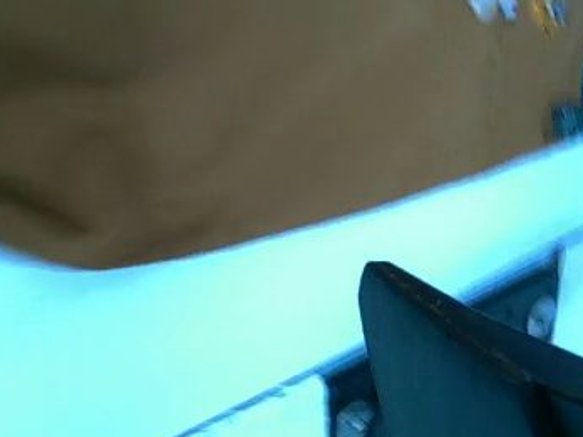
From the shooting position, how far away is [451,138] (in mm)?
374

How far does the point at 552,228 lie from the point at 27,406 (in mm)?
350

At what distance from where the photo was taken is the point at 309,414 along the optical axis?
39.6cm

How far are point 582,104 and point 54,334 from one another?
0.341 meters

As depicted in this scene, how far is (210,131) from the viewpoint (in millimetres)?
284

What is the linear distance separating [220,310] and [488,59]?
0.643 ft

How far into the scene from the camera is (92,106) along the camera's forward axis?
0.817ft

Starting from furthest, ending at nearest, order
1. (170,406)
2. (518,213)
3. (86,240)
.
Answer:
(518,213), (170,406), (86,240)

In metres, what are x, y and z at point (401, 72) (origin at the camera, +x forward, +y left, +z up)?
(0.334, -0.054, 0.073)

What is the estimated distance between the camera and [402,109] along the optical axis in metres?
0.344

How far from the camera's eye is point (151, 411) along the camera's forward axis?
327 mm

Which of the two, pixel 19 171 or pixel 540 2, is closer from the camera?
pixel 19 171

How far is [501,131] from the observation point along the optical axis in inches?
15.56

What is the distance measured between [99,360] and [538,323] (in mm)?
319

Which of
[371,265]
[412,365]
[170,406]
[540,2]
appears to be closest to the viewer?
[412,365]

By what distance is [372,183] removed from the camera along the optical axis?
353mm

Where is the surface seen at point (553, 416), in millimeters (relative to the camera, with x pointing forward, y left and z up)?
(75, -28, -21)

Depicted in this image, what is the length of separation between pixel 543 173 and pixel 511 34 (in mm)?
104

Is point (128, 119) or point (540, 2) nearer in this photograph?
point (128, 119)

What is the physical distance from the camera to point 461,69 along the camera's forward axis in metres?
0.357

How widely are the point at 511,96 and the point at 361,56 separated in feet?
0.381

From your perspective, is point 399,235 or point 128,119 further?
point 399,235

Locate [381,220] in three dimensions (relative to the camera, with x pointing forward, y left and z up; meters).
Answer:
(0.368, -0.048, -0.001)
